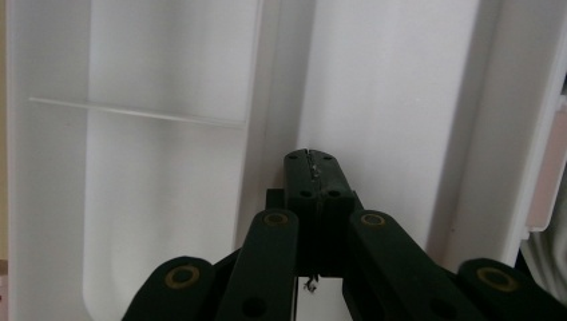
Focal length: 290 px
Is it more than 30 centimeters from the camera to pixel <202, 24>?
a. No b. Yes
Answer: a
